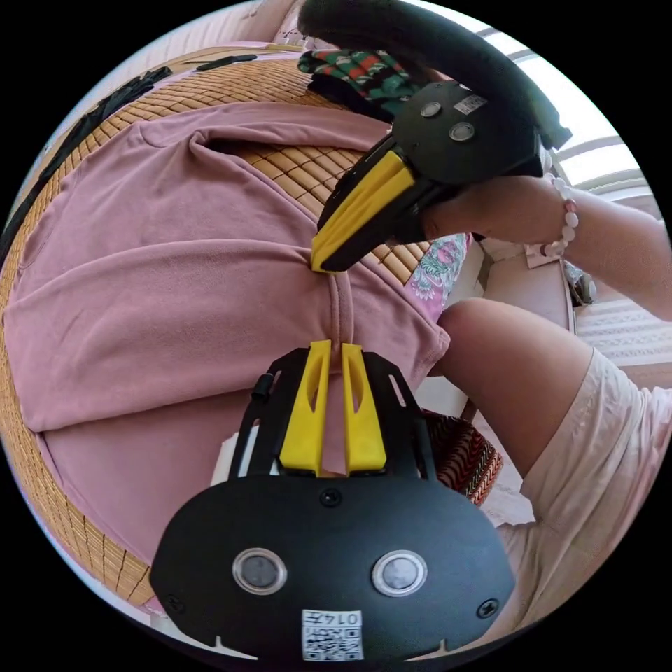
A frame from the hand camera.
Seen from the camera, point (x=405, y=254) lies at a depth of 211 millimeters.
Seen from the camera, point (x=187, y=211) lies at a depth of 109 millimeters.
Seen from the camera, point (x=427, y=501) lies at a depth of 43 millimeters.
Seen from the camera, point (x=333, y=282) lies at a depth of 150 millimeters.
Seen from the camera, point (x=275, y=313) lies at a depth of 134 millimeters.
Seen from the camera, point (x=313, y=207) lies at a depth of 163 millimeters.
